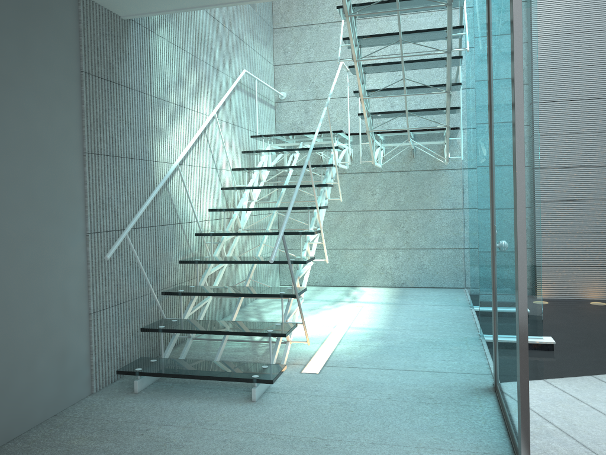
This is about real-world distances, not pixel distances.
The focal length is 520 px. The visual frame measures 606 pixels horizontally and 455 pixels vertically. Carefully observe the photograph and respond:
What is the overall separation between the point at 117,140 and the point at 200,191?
1.07m

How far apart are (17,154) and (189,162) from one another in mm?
1568

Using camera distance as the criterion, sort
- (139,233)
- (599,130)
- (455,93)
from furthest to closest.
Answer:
(455,93) → (599,130) → (139,233)

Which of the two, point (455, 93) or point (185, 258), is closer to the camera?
point (185, 258)

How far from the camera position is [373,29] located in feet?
18.0

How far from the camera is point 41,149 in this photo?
235 centimetres

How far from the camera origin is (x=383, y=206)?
551 centimetres

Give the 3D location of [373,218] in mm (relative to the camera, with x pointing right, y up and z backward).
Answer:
(747, -95, -5539)

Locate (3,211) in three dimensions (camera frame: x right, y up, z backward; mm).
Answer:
(-1216, -10, -2132)

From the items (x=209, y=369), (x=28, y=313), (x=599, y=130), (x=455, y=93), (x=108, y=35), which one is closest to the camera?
(x=28, y=313)

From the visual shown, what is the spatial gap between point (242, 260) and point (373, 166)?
8.75ft

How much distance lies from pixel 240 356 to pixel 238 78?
2.36m

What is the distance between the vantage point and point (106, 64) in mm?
2799

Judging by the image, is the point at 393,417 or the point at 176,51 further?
the point at 176,51

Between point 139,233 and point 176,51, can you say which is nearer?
point 139,233

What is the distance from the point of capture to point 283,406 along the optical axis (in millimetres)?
2422

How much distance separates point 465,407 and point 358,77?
2.33 metres

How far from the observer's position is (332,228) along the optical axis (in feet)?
18.5

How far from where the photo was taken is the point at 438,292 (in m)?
5.16

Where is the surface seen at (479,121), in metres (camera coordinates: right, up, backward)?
(1.08, 0.54, -3.23)

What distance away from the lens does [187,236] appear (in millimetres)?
3669

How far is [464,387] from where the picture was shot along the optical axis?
8.51 ft

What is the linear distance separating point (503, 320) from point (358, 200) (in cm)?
343
